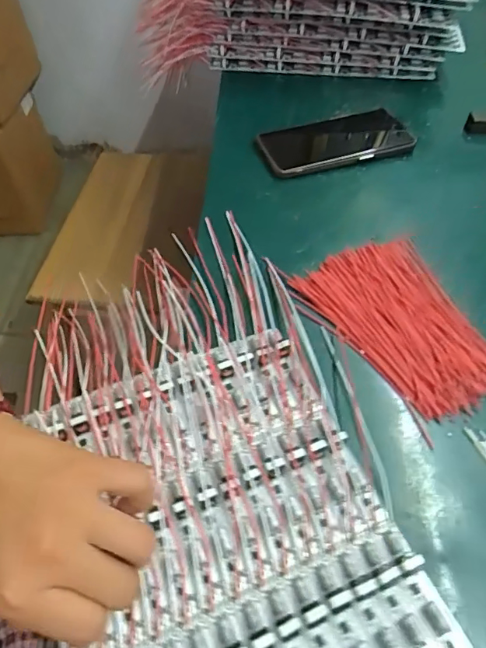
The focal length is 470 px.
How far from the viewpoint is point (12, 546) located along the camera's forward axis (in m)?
0.206

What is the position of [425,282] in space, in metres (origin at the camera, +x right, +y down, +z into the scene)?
(0.153, -0.036, 0.405)

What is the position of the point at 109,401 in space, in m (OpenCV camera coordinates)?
(-0.090, 0.052, 0.316)

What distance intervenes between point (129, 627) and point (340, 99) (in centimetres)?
56.6

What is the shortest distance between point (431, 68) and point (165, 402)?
540mm

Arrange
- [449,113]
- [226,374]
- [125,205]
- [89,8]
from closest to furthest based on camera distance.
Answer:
[226,374] < [449,113] < [125,205] < [89,8]

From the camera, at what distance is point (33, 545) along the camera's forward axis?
0.209m

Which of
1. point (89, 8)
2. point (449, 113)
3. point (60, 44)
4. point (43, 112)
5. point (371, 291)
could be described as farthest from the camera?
point (43, 112)

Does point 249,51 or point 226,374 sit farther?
point 249,51

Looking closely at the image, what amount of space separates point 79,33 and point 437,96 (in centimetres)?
120.0

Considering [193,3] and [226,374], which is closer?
[226,374]

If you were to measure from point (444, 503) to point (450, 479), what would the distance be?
1.7cm

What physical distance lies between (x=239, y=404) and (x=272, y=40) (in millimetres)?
496

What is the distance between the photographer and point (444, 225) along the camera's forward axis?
17.62 inches

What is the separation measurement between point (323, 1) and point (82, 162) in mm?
1286

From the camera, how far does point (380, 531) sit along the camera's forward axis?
0.291m

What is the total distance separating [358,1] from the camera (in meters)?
0.534

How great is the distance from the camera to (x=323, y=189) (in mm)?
476

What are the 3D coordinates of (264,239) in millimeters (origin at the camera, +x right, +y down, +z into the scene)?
(20, -81, 446)

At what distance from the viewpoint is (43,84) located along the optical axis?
4.948 feet

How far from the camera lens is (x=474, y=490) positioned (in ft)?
1.023

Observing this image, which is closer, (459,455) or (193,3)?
(459,455)

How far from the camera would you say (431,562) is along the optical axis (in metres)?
0.284
